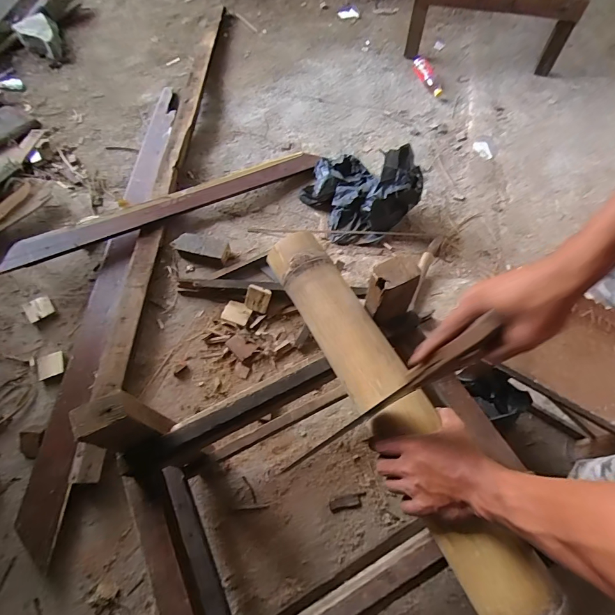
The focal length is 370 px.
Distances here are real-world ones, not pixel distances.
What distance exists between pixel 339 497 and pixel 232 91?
1417mm

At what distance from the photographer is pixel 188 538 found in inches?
25.17

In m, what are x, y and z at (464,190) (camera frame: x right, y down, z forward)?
(0.509, -0.379, 1.187)

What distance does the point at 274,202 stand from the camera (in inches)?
45.59

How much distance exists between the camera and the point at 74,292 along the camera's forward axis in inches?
38.08

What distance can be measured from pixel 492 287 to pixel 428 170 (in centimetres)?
103.6

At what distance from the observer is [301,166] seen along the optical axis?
1.198 meters

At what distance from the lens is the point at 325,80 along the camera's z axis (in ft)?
4.858

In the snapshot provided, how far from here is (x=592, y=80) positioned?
4.903 ft

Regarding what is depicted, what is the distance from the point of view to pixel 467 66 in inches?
60.31

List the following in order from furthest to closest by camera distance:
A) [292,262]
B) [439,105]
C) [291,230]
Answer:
1. [439,105]
2. [291,230]
3. [292,262]

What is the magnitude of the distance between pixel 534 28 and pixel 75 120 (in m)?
1.861

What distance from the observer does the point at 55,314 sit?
3.045 ft

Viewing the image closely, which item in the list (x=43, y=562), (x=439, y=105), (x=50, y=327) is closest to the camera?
(x=43, y=562)

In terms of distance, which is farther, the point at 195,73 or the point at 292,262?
the point at 195,73

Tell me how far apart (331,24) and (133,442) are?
192.2cm

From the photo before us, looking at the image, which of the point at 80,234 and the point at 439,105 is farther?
the point at 439,105

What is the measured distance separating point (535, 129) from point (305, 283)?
50.38 inches

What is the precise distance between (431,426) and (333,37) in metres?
1.792

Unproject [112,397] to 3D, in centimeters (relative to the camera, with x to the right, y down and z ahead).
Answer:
(-21.9, 10.1, 41.8)

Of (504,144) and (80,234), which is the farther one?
(504,144)

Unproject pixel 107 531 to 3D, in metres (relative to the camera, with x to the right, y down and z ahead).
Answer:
(-0.385, 0.430, 0.721)

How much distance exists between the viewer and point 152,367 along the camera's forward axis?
87.8 cm
